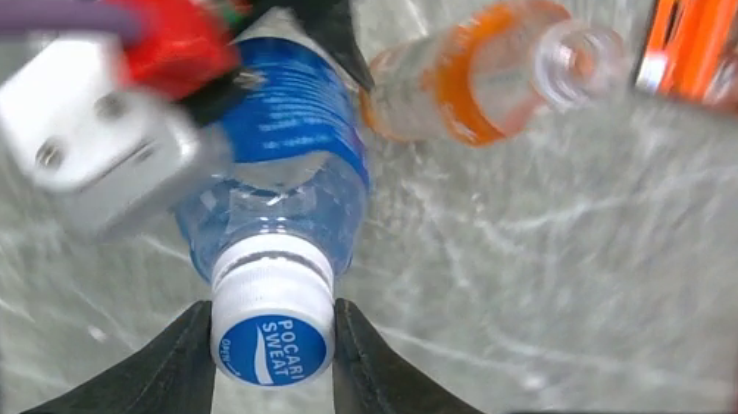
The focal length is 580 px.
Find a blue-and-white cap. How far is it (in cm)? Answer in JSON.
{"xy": [274, 281], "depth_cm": 13.3}
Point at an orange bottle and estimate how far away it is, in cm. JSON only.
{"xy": [474, 82], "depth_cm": 24.4}
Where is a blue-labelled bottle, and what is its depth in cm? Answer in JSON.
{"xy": [271, 234], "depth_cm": 14.5}
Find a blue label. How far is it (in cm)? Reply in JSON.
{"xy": [271, 351], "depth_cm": 13.3}
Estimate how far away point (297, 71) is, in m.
0.187
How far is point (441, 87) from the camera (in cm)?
26.4
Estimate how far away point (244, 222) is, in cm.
15.3
